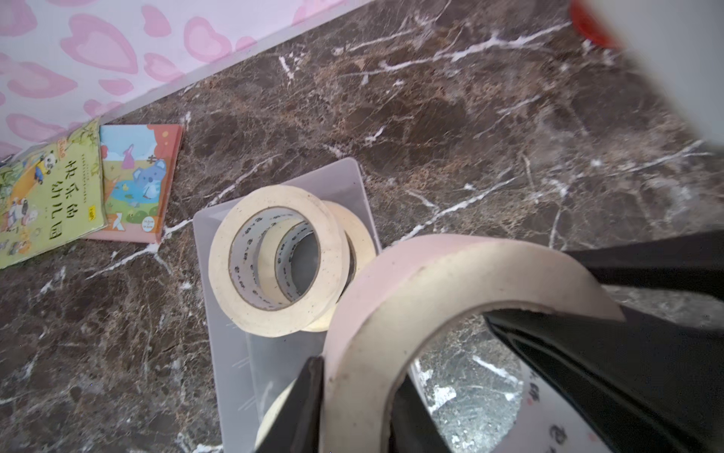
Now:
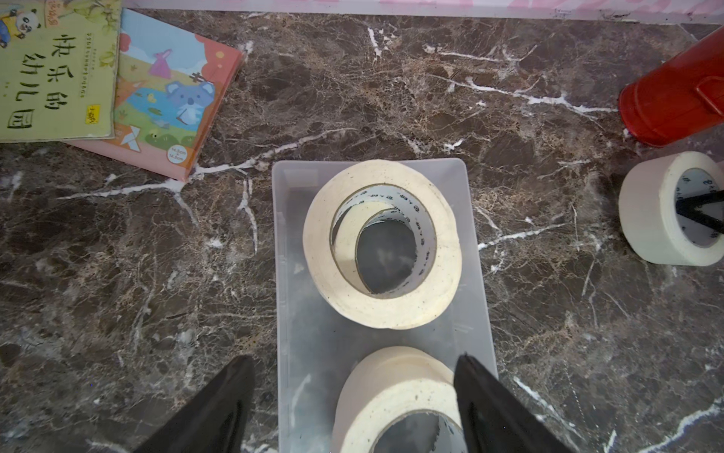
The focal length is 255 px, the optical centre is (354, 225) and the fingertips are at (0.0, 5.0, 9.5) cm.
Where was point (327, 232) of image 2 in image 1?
[226, 264]
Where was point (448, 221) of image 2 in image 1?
[329, 225]
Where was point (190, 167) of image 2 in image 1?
[159, 231]
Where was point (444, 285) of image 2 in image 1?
[330, 286]
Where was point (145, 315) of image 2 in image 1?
[149, 352]
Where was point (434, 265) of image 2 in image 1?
[320, 270]
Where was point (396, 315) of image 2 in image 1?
[289, 322]
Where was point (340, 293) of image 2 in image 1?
[241, 313]
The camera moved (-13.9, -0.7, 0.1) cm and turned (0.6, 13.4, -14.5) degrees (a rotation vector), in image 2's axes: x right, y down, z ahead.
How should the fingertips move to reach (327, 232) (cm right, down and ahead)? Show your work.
Match in image 1: (226, 264)
Lens distortion: small
Without the rotation = (226, 264) rotated by (-0.6, -13.4, 14.5) degrees = (132, 226)
Disparity in x = 132 - 327 = -195 px
Pixels from centre = 132 - 354 = -222 px
Depth = (focal length * move right - pixels from centre * move ahead) / disparity = (255 * (-13.9) - (-222) * 0.1) / (-195) = (-3544.5 - (-22.2)) / (-195) = -3522.3 / (-195) = 18.1 cm
Right of the camera = (x - centre x) * depth / focal length = (327 - 354) * 18.1 / 255 = -1.9 cm
Down from the camera = (y - centre y) * depth / focal length = (232 - 225) * 18.1 / 255 = 0.5 cm
From the fingertips = (right, down, depth) - fingertips = (-1.9, 0.5, 18.1) - (0.0, 5.0, 9.5) = (-1.9, -4.5, 8.6) cm
Is that point where the fingertips would close? no
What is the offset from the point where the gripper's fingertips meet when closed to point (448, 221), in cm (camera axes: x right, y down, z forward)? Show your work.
Match in image 1: (329, 225)
Lens distortion: small
Without the rotation = (329, 225) rotated by (-0.6, -13.4, 14.5) degrees = (267, 213)
Disparity in x = 267 - 448 = -181 px
Pixels from centre = 267 - 354 = -87 px
Depth = (focal length * move right - pixels from centre * move ahead) / disparity = (255 * (-13.9) - (-87) * 0.1) / (-181) = (-3544.5 - (-8.7)) / (-181) = -3535.8 / (-181) = 19.5 cm
Right of the camera = (x - centre x) * depth / focal length = (448 - 354) * 19.5 / 255 = 7.2 cm
Down from the camera = (y - centre y) * depth / focal length = (221 - 225) * 19.5 / 255 = -0.3 cm
From the fingertips = (right, down, depth) - fingertips = (7.2, -0.3, 19.5) - (0.0, 5.0, 9.5) = (7.2, -5.3, 10.0) cm
Is that point where the fingertips would close? no
